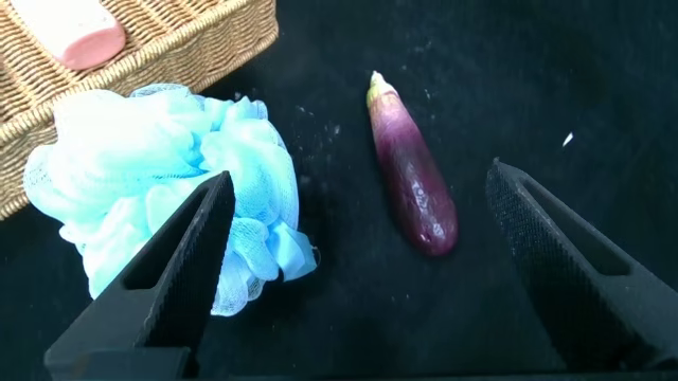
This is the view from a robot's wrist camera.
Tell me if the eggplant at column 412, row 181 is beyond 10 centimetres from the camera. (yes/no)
Yes.
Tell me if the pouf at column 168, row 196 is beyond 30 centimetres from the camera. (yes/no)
No.
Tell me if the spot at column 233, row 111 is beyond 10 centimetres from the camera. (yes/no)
Yes.
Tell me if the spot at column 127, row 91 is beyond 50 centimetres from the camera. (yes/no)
No.
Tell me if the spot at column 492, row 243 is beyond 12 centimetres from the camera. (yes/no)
Yes.
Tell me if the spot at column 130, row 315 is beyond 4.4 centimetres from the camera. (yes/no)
Yes.
